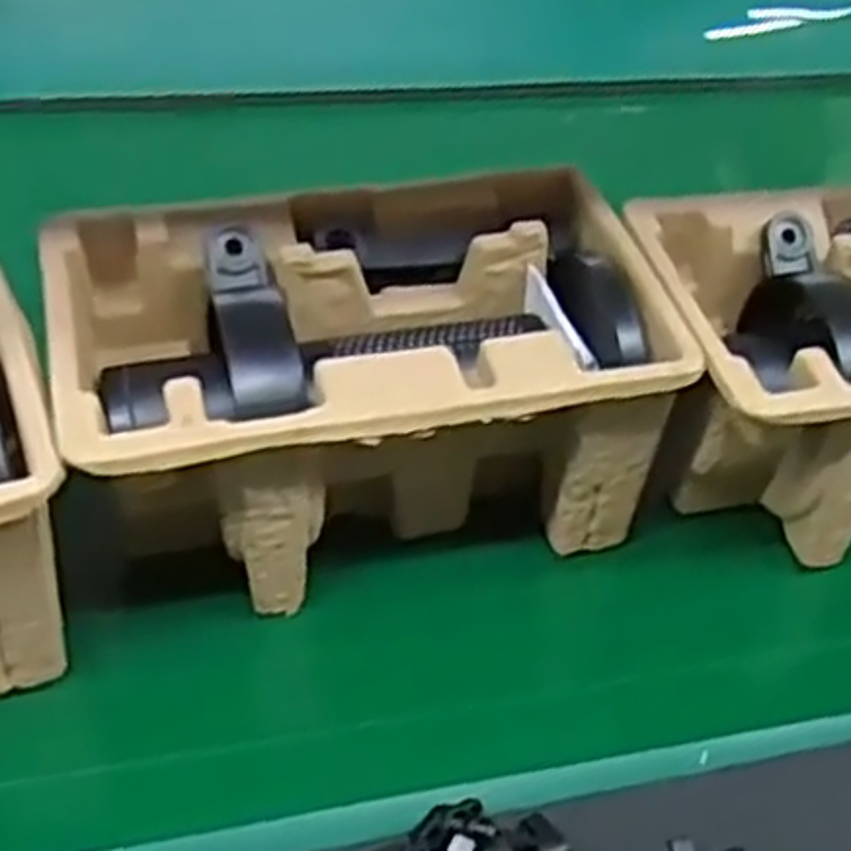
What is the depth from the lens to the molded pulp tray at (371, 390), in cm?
48.8
